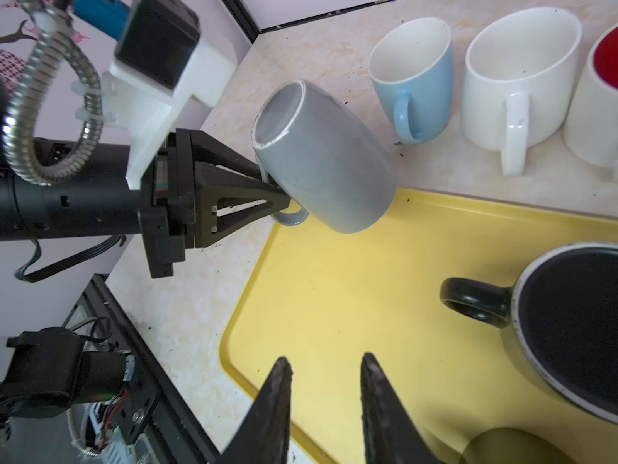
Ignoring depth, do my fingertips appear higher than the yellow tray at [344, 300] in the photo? No.
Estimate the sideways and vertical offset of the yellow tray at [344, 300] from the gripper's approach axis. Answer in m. In the tool frame, pointing the fingers straight at the yellow tray at [344, 300] calls for a shift of 0.02 metres right and 0.12 metres down.
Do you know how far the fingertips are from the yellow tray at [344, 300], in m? From the fingertips, the distance to the yellow tray at [344, 300] comes to 0.21 metres.
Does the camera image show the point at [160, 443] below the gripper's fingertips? Yes.
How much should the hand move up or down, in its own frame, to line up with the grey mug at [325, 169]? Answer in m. The gripper's vertical error to the grey mug at [325, 169], expressed in its own frame, is 0.04 metres up.
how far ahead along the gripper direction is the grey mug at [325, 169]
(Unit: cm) The gripper's remaining advance to be level with the grey mug at [325, 169] is 12 centimetres.
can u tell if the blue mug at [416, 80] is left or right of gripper Horizontally, the blue mug at [416, 80] is offset from the gripper to the right.
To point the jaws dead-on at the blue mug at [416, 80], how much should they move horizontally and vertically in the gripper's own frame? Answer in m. To center the blue mug at [416, 80] on the tool axis, the gripper moves 0.08 metres right and 0.09 metres up.
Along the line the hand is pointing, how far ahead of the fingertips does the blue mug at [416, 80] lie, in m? To be level with the blue mug at [416, 80], the gripper must still advance 0.21 metres.
